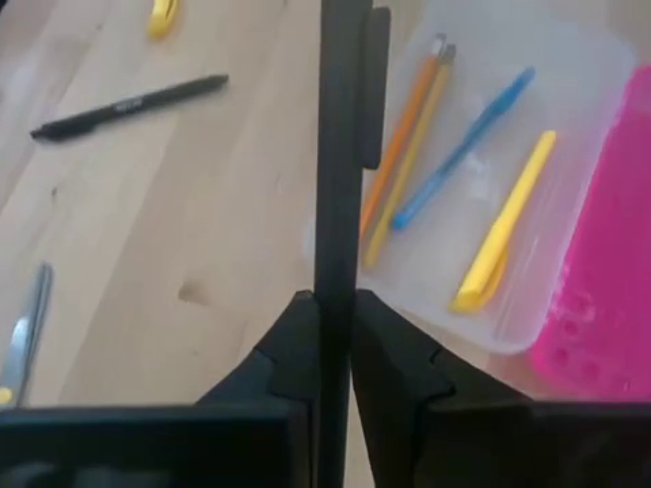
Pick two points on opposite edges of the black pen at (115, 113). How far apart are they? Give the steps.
Physical size ≈ 14.7 cm
Edges: (33, 138), (227, 80)
Size in the image = √((227 - 33)² + (138 - 80)²) = 202 px
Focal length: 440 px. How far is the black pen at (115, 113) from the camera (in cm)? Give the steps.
Distance = focal length · physical size / size in the image = 440 · 14.7 / 202 = 32.0 cm
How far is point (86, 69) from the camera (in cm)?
33.7
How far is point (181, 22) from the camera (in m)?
0.347
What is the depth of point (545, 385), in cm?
24.3
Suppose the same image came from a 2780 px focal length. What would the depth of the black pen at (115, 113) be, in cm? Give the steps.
Distance = focal length · physical size / size in the image = 2780 · 14.7 / 202 = 202.3 cm
